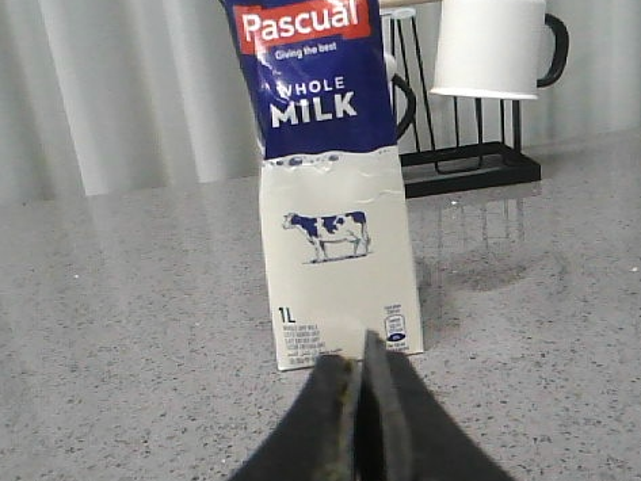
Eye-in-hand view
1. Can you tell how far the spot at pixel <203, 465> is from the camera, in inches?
10.9 inches
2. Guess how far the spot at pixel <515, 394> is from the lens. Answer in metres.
0.290 metres
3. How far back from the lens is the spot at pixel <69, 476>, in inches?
11.1 inches
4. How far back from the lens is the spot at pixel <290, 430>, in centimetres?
8.6 centimetres
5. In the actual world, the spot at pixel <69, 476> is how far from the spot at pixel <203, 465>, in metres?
0.056 metres
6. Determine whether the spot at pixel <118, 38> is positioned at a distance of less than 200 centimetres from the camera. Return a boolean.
True
